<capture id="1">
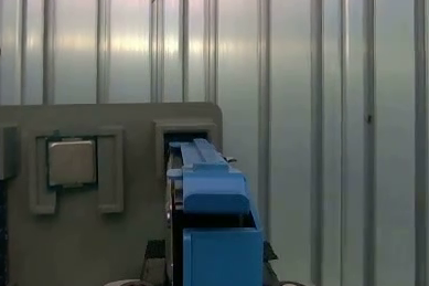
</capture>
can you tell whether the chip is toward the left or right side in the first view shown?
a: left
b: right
a
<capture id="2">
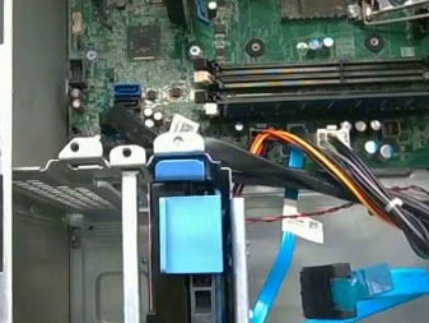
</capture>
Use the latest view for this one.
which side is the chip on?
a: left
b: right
a
